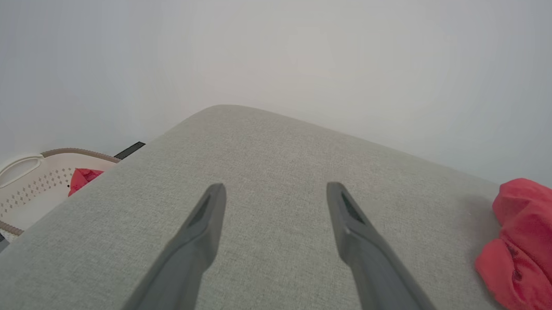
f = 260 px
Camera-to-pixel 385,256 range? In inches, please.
2.7 inches
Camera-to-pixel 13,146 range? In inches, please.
20.2 inches
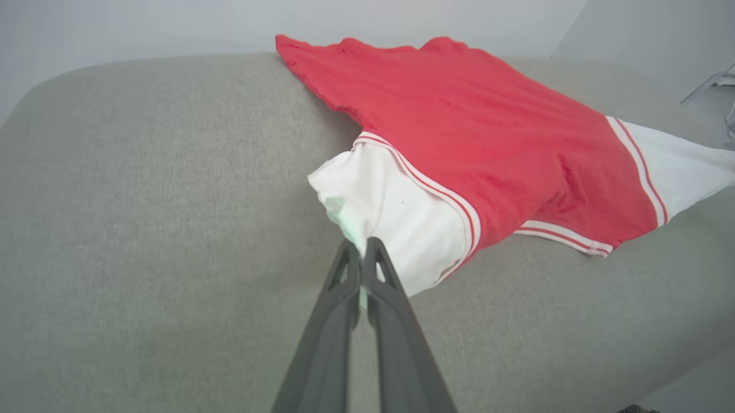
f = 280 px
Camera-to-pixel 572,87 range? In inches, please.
16.7 inches
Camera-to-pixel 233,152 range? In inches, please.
10.9 inches
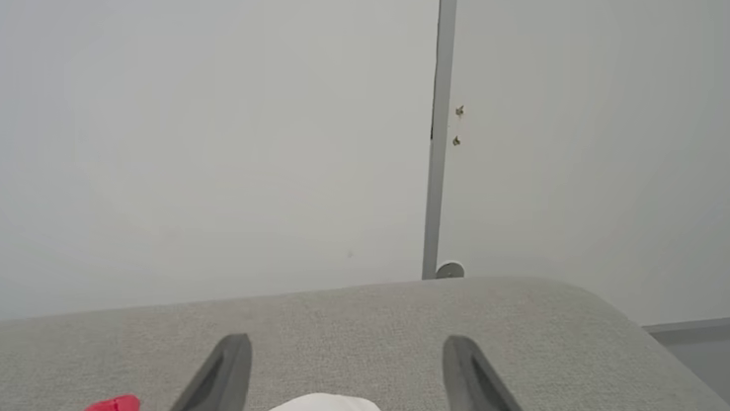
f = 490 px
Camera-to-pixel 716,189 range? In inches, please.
30.1 inches
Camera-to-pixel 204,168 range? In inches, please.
22.0 inches
